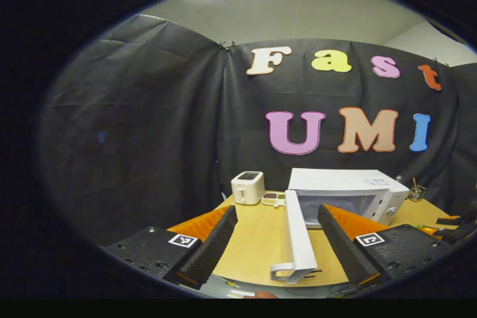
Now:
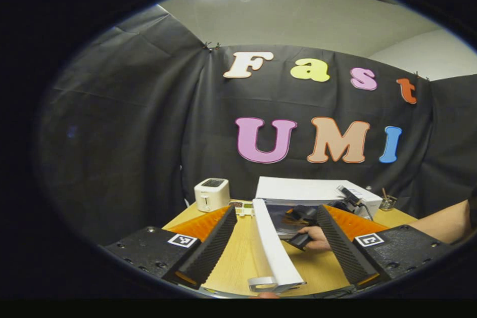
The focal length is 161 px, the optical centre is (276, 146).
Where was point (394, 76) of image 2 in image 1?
[415, 63]
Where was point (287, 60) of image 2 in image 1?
[306, 53]
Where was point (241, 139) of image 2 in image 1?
[273, 133]
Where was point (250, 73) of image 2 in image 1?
[272, 68]
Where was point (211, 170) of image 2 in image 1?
[247, 163]
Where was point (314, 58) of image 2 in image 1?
[332, 49]
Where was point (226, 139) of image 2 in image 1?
[258, 133]
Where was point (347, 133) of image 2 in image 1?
[376, 122]
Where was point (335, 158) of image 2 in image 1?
[365, 147]
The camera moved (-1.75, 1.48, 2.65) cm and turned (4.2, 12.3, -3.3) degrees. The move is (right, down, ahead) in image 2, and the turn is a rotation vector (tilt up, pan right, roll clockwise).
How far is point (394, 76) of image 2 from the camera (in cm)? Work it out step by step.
In image 1: (415, 63)
Lens distortion: too large to triangulate
Estimated depth ≈ 73.6 cm
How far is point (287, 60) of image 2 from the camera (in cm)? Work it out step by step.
In image 1: (306, 53)
Lens distortion: too large to triangulate
Estimated depth ≈ 74.1 cm
